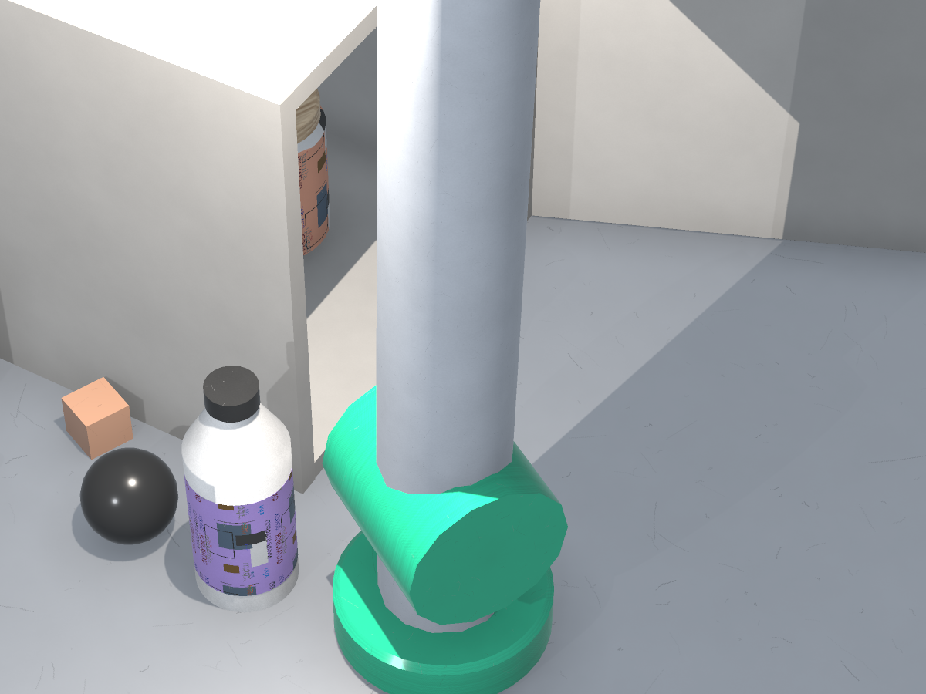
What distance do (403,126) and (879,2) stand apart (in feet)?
1.562

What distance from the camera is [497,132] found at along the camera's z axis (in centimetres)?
109.0

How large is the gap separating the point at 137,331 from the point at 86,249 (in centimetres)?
6.0

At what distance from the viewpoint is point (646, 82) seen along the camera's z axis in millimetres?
1530

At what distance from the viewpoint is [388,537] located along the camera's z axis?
4.170 feet

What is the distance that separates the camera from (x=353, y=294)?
1.554m

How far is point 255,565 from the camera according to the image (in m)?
1.362

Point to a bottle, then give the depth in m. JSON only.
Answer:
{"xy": [240, 496], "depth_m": 1.318}

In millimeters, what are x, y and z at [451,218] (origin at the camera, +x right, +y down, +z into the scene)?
(-6, -59, 1119)

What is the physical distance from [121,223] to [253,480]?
174mm

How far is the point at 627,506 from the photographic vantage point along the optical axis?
4.752ft

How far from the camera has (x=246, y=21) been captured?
1.286m

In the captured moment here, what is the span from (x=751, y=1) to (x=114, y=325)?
43.2 cm

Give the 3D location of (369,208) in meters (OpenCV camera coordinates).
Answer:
(-0.062, -0.092, 1.611)

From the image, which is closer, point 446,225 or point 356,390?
point 446,225

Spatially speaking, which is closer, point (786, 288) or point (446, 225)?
point (446, 225)

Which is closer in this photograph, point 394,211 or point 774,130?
point 394,211

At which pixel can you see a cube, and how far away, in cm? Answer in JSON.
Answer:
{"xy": [97, 418], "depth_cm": 145.5}

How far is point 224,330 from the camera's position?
4.552 feet
